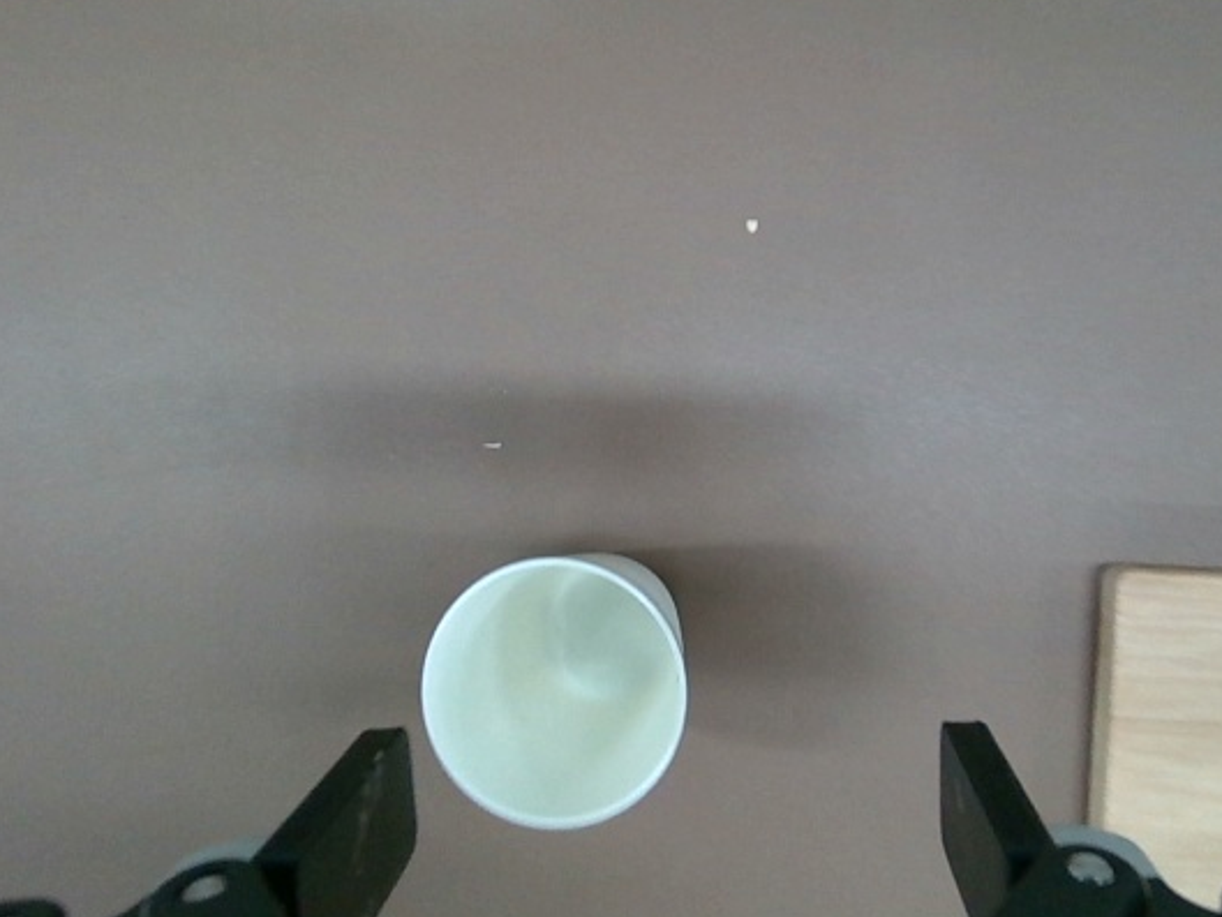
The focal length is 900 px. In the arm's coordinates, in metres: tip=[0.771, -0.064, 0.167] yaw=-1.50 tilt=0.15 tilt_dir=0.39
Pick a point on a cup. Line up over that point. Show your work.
Cup: pixel (553, 673)
Where the gripper would land: (725, 587)
Gap right in the picture ≈ -0.063 m
Gap up in the picture ≈ -0.031 m
Picture right, in the arm's axes = (cos(yaw), sin(yaw)) = (cos(-1.50), sin(-1.50)) = (0.071, -0.997)
Picture up, in the arm's axes = (-sin(yaw), cos(yaw)) = (0.997, 0.071)
Move = gap right × picture right + gap up × picture up = -0.063 × (0.071, -0.997) + (-0.031) × (0.997, 0.071) = (-0.035, 0.061) m
Goal = tip + move = (0.771, -0.064) + (-0.035, 0.061) = (0.736, -0.003) m
Length of the move = √((-0.035)² + 0.061²) = 0.070 m
Lined up before the move (within 0.02 m)? 0.070 ≥ 0.02, so no
